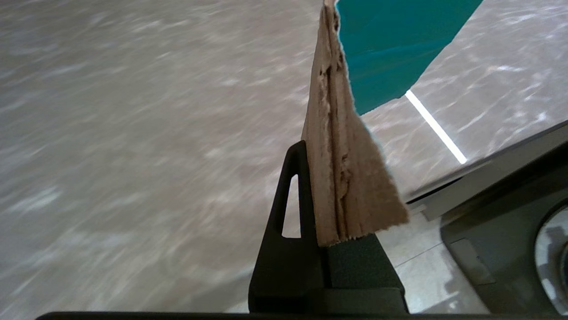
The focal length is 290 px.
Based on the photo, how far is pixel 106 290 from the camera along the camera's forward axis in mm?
263

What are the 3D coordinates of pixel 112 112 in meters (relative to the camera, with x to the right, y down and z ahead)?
(-0.215, -0.064, 0.366)

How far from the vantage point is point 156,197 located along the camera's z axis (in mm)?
310

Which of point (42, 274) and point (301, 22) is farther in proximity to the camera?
point (301, 22)

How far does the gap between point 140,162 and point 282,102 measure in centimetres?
18.4

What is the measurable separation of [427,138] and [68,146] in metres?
0.427

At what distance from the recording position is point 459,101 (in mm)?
384

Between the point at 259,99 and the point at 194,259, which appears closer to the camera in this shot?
the point at 194,259

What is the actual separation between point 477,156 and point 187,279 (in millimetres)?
347

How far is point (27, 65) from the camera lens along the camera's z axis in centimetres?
40.5

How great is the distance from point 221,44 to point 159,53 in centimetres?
9.0

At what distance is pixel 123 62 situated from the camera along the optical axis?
1.353 feet

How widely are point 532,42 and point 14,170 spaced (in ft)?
2.352

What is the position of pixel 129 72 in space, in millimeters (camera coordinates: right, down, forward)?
(-214, -125, 402)

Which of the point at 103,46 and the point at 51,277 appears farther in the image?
the point at 103,46

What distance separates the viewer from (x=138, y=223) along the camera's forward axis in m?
0.295

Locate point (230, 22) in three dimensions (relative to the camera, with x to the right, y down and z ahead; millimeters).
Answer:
(-86, -222, 461)

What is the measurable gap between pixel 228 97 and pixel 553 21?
0.534 metres

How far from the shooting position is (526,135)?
1.169ft

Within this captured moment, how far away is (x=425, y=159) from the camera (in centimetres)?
33.8

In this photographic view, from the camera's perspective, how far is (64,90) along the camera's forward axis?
0.384 meters
